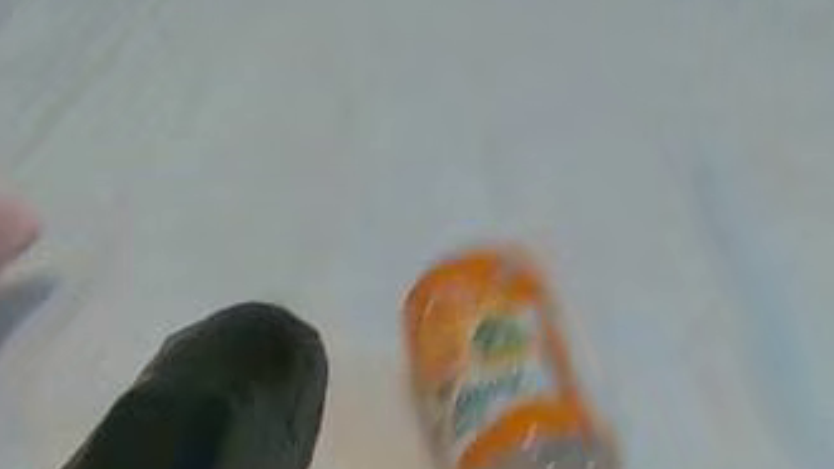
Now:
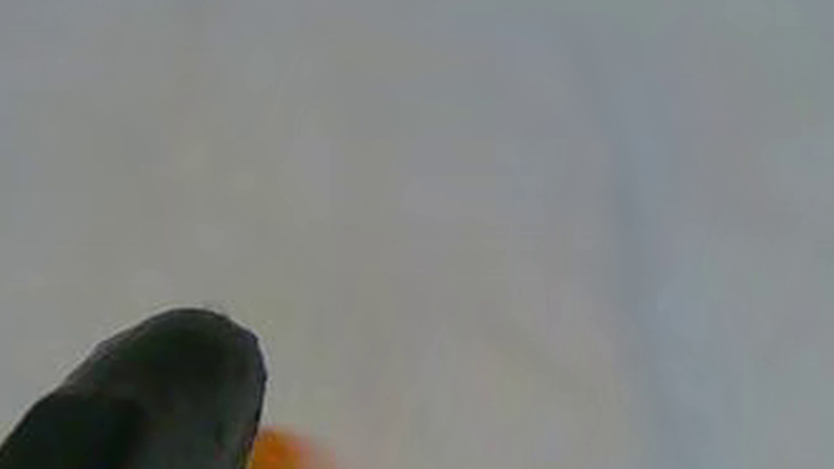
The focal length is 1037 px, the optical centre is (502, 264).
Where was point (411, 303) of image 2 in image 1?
hidden
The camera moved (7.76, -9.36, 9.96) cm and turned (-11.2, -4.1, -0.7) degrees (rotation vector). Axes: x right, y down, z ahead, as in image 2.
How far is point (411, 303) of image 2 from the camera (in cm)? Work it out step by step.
Same point in image 1: hidden, so can't triangulate
Depth by eye ≈ 37.1 cm
